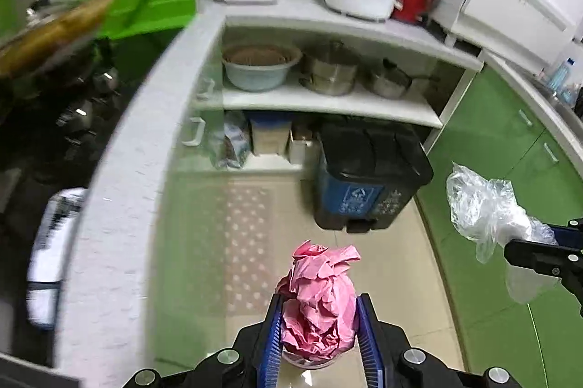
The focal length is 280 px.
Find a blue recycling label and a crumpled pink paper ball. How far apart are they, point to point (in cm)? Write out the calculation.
Blue recycling label: at (359, 197), depth ≈ 100.9 cm
Crumpled pink paper ball: at (320, 296), depth ≈ 9.9 cm
Offset across the image ≈ 21.3 cm
Depth offset = 100.9 − 9.9 = 91.0 cm
Total distance = √(offset across the image² + depth offset²) = √(21.3² + 91.0²) = 93.5 cm
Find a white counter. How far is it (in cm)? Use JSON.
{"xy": [126, 182], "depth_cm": 24.5}
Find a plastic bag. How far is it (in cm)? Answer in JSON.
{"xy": [484, 205], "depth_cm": 15.7}
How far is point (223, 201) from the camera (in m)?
1.004
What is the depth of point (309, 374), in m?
0.879
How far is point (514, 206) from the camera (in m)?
0.151
